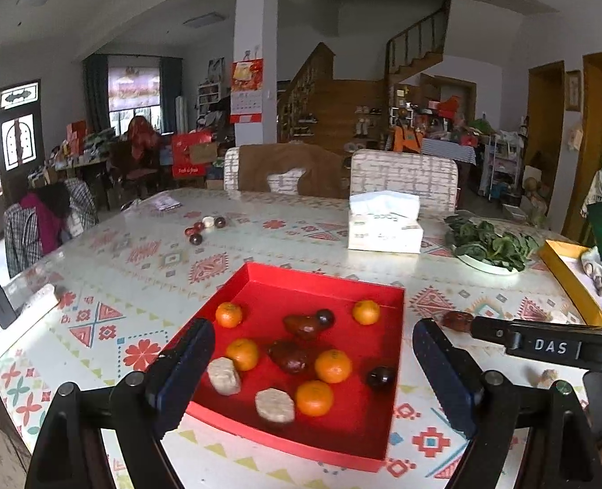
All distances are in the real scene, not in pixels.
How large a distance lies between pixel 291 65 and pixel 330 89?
1.287 m

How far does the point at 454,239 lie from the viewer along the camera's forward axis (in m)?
0.488

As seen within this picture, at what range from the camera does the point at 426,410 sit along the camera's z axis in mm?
210

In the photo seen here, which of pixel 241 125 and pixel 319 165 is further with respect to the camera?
pixel 241 125

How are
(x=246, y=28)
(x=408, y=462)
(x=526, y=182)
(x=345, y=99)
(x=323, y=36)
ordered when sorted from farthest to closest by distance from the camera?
(x=323, y=36)
(x=345, y=99)
(x=526, y=182)
(x=246, y=28)
(x=408, y=462)

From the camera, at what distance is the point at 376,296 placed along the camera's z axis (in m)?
0.352

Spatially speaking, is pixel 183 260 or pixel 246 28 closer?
pixel 183 260

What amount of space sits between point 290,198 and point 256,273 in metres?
0.426

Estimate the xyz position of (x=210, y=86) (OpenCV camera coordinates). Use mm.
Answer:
(-2268, -3864, 5675)

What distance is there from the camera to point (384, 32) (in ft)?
12.114

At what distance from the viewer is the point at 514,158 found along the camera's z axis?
2.833m

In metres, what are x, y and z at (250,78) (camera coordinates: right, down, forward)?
(-0.512, -1.605, 2.287)

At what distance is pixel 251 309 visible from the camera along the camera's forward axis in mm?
354

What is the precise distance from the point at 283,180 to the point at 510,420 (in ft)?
3.298

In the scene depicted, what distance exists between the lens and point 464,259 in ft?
1.461

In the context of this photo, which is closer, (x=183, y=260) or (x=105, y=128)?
(x=183, y=260)

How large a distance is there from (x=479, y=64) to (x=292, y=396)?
17.211 ft

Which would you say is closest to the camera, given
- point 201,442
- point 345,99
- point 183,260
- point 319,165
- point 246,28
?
point 201,442

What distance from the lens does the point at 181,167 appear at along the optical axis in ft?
8.704

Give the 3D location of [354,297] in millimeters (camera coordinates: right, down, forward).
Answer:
(73, 72, 363)

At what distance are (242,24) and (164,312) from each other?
9.451 feet

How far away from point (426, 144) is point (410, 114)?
15.51 inches

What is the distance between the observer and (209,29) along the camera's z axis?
4.308 m
